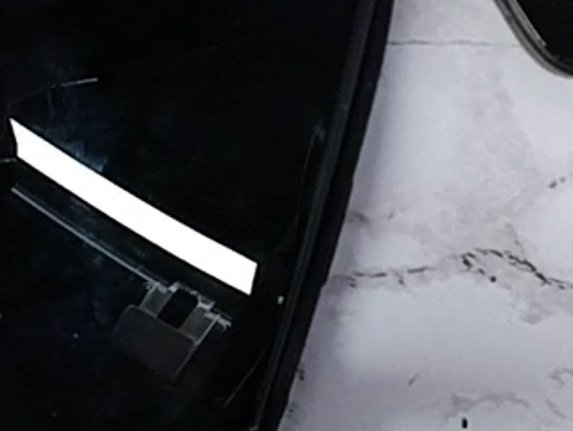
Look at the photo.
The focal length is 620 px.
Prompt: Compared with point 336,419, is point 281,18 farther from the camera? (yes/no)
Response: no

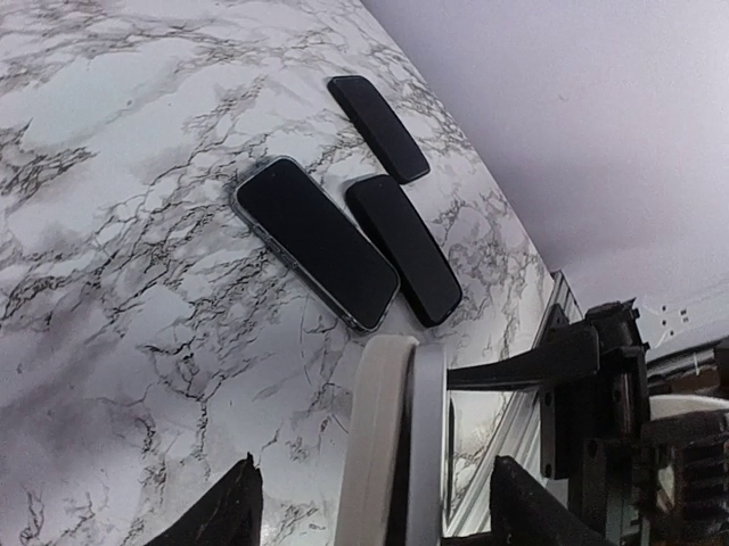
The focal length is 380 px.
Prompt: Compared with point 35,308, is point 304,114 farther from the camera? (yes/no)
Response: yes

